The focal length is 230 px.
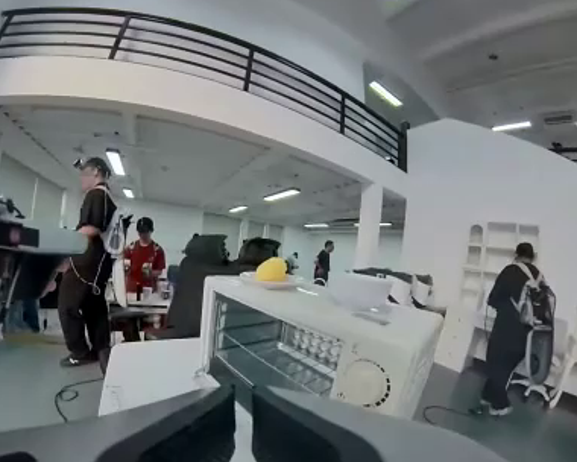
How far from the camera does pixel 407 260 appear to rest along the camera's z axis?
12.112 feet

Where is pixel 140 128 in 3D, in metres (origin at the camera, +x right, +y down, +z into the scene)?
(-1.942, -1.500, 2.664)

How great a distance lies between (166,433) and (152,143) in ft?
12.828

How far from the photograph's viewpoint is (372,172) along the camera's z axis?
11.779 feet

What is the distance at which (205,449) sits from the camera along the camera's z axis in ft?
0.195

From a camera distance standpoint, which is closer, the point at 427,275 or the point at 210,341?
the point at 210,341

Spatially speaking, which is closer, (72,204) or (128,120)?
(128,120)

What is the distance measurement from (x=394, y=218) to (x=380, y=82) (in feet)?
9.048

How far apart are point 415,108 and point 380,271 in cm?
410.1

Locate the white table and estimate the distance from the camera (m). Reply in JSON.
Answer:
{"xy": [151, 370], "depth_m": 0.434}

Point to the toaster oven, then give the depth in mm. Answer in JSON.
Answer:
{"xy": [325, 335], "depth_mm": 267}

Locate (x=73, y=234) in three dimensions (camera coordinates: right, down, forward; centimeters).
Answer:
(-22.0, -0.6, 17.4)

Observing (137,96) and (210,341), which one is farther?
(137,96)

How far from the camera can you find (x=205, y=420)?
6.2cm

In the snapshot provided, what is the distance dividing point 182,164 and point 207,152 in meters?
0.704

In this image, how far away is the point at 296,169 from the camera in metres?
4.007

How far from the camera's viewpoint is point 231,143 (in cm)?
323.6

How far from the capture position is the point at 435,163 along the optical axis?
11.851 feet

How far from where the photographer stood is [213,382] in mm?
423
